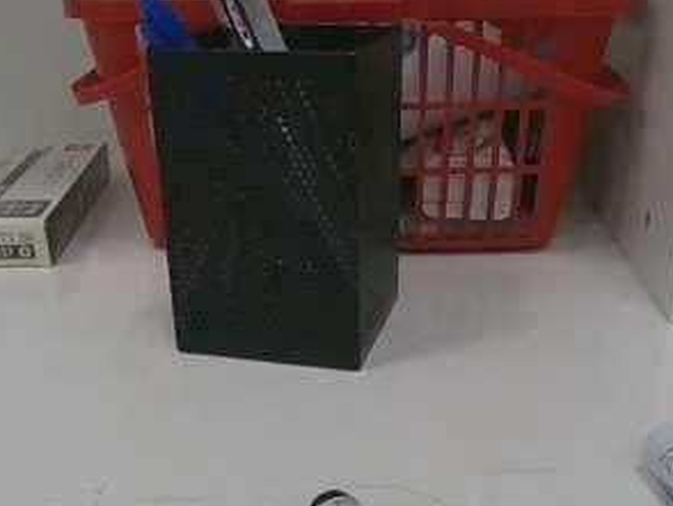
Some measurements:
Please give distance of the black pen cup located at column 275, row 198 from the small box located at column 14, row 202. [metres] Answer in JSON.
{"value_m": 0.19}
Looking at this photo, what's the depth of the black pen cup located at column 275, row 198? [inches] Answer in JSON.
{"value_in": 12}
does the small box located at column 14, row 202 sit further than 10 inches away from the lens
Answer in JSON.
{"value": true}
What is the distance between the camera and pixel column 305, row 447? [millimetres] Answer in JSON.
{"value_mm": 275}
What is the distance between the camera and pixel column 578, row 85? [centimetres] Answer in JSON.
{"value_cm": 38}
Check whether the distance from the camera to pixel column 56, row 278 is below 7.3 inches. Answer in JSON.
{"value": false}
